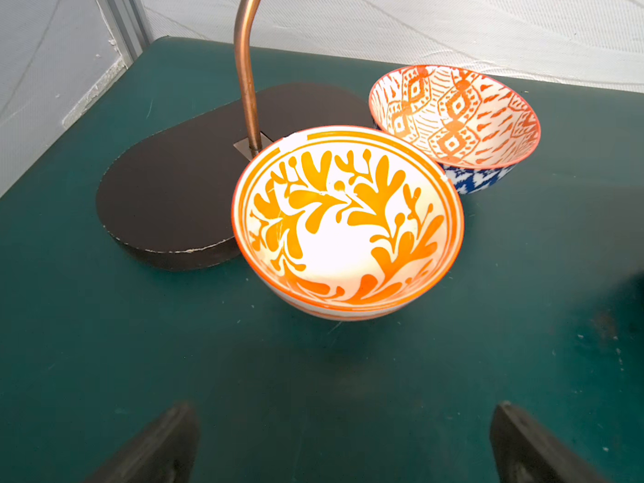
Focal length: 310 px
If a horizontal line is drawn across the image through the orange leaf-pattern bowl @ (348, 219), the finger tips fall below it.
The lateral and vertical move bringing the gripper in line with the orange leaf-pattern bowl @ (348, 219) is 0.1 centimetres to the right and 2.0 centimetres up.
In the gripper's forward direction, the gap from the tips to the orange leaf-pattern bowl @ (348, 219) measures 10.9 centimetres.
